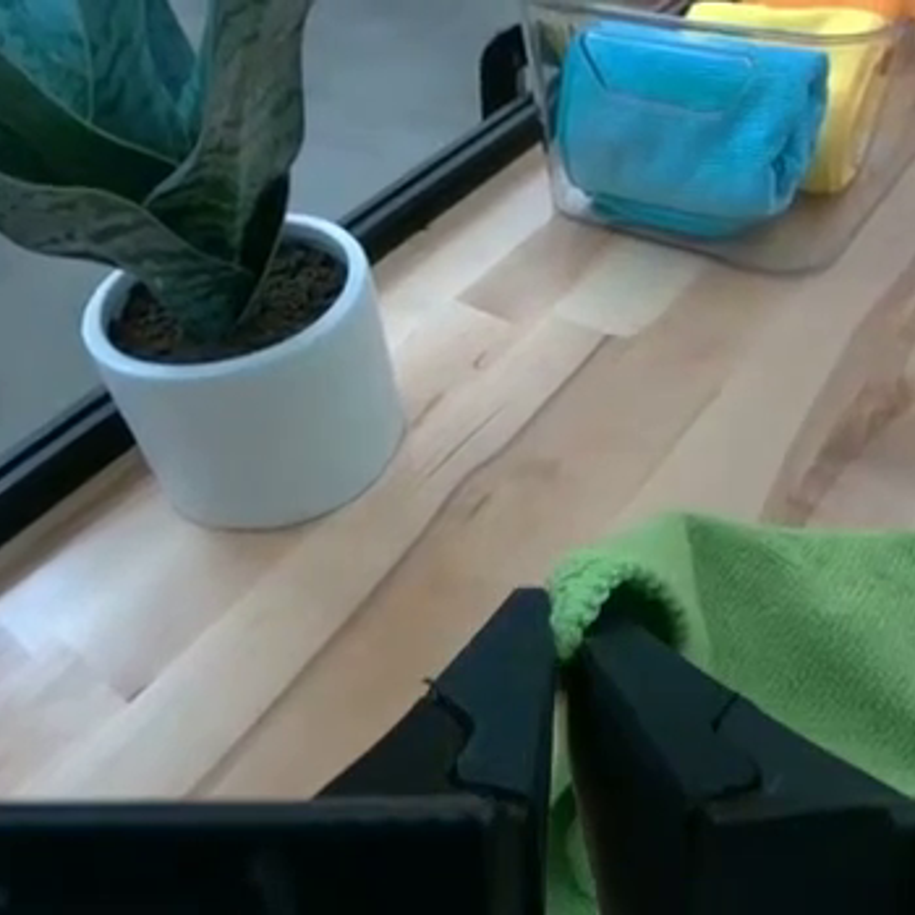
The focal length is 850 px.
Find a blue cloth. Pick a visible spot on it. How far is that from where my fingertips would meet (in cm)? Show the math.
Where the fingertips would meet: pixel (556, 626), depth ≈ 11.0 cm
Blue cloth: pixel (688, 105), depth ≈ 35.4 cm
Ahead = object depth − fingertip depth = 35.4 − 11.0 = 24.4 cm
Right of the fingertips ≈ 7.9 cm
Down from the fingertips ≈ -17.6 cm
Straight-line distance = √(ahead² + right² + down²) = √(24.4² + 7.9² + (-17.6)²) = 31.1 cm
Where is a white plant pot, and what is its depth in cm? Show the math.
Position in the image: (265, 427)
Edges: (127, 423), (383, 340)
Size in the image = √((383 − 127)² + (423 − 340)²) = 269 px
Physical size ≈ 8.9 cm
Depth = focal length × physical size ÷ size in the image = 850 × 8.9 ÷ 269 = 28.1 cm
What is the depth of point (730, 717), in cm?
7.0
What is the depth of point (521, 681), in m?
0.078
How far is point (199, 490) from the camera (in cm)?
29.3
